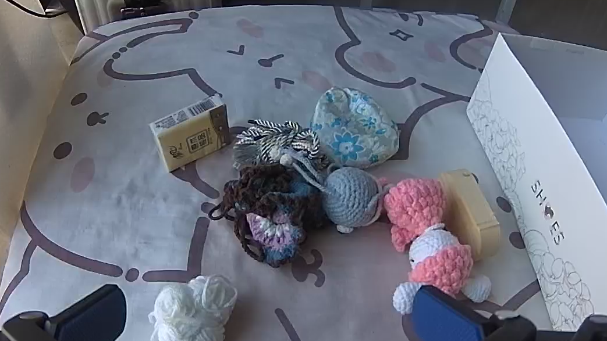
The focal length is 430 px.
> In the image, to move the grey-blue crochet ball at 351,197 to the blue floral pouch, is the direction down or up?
up
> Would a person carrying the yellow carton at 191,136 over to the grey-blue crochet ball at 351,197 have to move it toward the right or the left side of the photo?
right
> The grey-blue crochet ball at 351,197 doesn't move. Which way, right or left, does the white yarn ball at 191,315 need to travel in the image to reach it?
right
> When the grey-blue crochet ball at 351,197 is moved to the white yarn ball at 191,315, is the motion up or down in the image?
down
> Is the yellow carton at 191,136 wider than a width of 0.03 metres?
yes
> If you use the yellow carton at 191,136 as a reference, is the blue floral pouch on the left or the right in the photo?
right
